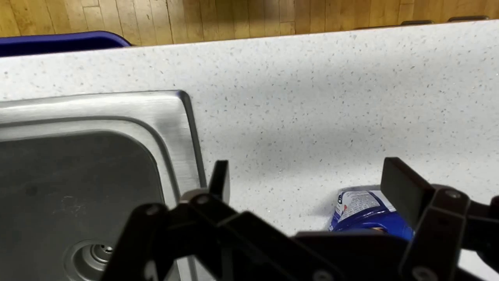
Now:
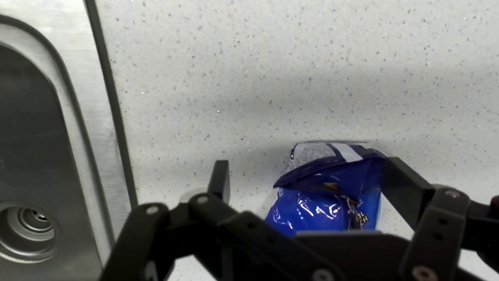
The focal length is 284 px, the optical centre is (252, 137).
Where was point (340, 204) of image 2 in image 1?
hidden
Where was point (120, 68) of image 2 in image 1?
[207, 145]
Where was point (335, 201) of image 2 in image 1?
hidden
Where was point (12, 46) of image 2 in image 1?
[128, 135]
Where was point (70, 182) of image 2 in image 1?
hidden
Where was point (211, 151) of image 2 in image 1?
[274, 200]
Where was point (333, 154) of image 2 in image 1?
[378, 204]
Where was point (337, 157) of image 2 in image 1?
[381, 207]
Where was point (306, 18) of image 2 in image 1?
[348, 98]
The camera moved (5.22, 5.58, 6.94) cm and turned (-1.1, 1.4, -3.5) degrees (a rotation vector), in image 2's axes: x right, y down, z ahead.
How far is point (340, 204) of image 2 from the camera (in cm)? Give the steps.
Same point in image 1: hidden, so can't triangulate
Depth by eye ≈ 23.5 cm
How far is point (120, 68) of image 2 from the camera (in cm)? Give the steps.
Same point in image 1: (207, 145)
Lens distortion: small
With the camera's turn undone = (207, 145) rotated by (1.1, -1.4, 3.5) degrees = (200, 137)
Shift in x = 200 - 120 = 80 px
Pixels from centre = 200 - 252 = -52 px
Depth = (focal length · move right - pixels from centre · move ahead) / shift = (284 · 5.22 - (-52) · 6.94) / 80 = (1482.48 - (-360.88)) / 80 = 1843.36 / 80 = 23.0 cm
